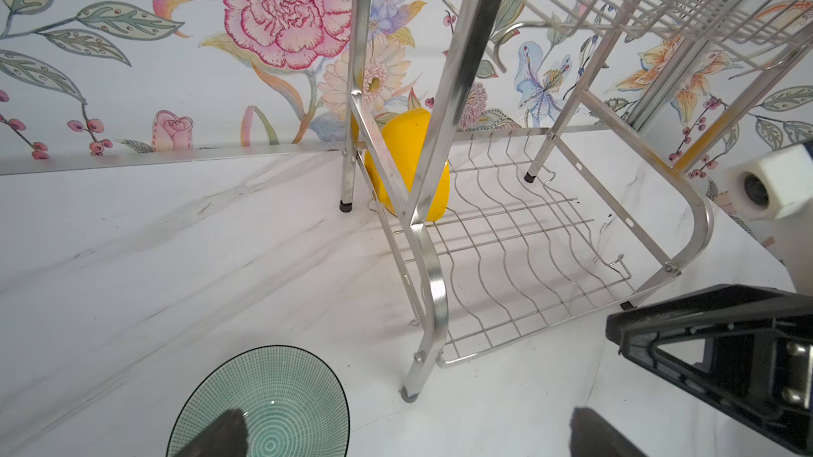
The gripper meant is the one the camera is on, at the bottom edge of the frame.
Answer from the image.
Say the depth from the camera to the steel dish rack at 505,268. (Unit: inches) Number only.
16.9

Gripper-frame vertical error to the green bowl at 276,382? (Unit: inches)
down: 5.0

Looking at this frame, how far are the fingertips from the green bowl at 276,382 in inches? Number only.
8.2

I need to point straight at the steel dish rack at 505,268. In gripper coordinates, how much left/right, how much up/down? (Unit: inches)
right: 5.0, then down: 5.4

